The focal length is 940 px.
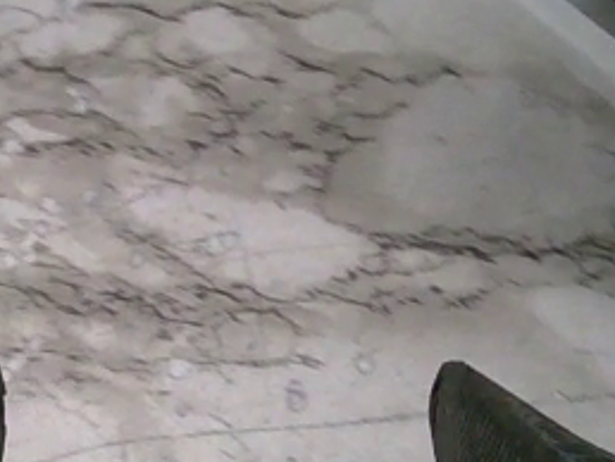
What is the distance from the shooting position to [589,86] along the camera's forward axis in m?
0.263

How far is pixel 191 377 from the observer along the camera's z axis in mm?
275

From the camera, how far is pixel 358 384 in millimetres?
266

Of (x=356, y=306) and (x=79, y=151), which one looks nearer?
(x=356, y=306)

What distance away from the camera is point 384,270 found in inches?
10.56

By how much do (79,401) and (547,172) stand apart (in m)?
0.152

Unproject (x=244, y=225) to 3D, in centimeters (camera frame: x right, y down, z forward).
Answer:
(-1.9, -0.2, 27.7)

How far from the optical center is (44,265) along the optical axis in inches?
11.31

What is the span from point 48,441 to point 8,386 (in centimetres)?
2.2

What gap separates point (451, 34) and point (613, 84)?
0.253ft

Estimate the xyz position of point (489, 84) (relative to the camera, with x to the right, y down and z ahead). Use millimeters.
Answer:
(50, -41, 269)

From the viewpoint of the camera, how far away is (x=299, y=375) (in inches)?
10.59

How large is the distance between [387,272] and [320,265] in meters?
0.019

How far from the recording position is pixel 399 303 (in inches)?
10.49

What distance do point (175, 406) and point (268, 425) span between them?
2.9 cm

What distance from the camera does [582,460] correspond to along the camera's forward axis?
0.104m

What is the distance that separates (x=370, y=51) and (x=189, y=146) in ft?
0.198

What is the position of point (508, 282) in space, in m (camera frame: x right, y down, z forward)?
(0.055, 0.014, 0.262)

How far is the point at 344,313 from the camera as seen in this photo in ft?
0.882
